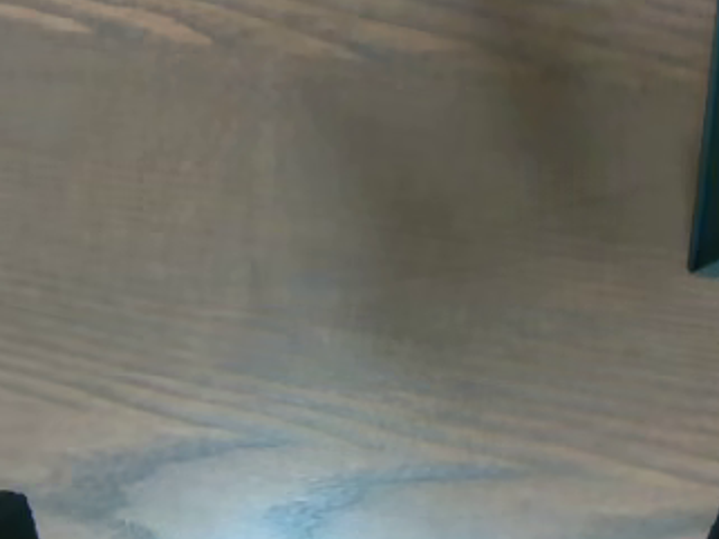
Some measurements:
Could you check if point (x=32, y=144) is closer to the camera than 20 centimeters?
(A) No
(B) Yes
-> A
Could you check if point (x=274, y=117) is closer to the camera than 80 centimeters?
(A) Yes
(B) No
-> A
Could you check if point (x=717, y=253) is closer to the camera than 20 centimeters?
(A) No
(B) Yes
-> A
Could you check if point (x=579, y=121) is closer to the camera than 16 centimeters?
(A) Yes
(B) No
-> B
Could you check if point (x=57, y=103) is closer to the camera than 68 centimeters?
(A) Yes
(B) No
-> A
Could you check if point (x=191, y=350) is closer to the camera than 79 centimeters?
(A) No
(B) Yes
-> B
